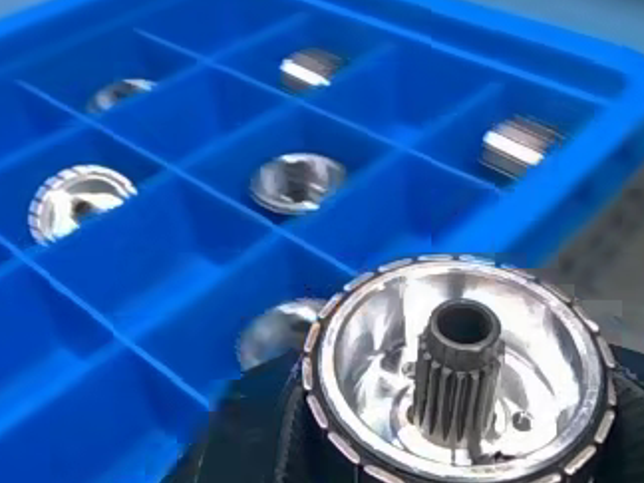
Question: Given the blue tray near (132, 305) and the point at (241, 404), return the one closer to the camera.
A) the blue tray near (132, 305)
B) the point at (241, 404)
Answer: B) the point at (241, 404)

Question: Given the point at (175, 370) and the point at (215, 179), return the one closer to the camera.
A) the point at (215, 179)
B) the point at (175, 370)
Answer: B) the point at (175, 370)

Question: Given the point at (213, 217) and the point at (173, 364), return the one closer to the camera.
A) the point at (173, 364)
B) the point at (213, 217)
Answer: A) the point at (173, 364)

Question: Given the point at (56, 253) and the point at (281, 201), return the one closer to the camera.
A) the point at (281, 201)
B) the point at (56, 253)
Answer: B) the point at (56, 253)

